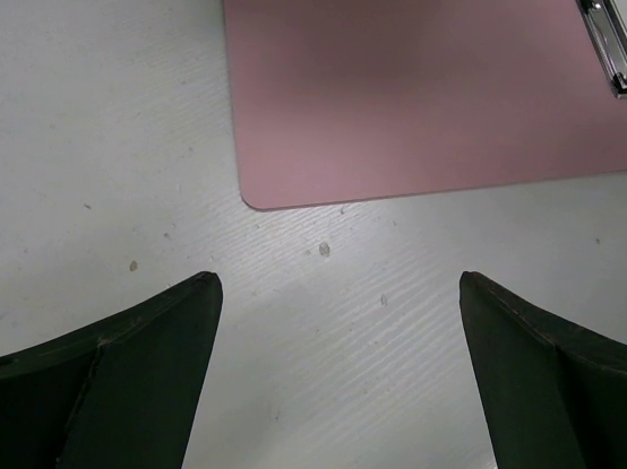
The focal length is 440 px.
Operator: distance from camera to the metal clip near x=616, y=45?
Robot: Approximately 348 millimetres.
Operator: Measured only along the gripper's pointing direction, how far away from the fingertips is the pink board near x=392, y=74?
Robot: Approximately 204 millimetres.
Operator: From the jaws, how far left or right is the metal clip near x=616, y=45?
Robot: 213 millimetres to the right.
